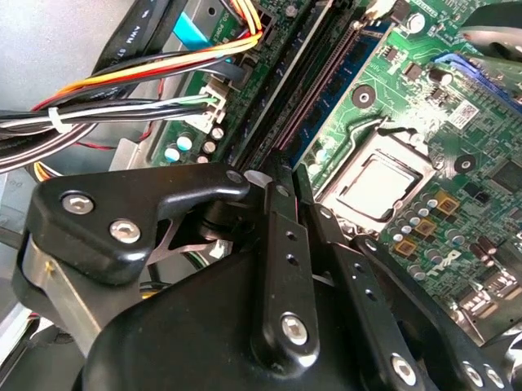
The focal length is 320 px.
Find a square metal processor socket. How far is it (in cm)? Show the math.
Position in the image: (387, 173)
Edge pixels: (346, 219), (409, 146)
Span in the image = sqrt((409 - 346)**2 + (219 - 146)**2) = 96 px
Physical span ~ 5.5 cm
Distance from the camera = focal length * physical span / span in the image = 320 * 5.5 / 96 = 18.3 cm
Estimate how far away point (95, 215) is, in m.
0.07
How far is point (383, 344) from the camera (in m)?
0.07
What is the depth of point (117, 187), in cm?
8.4
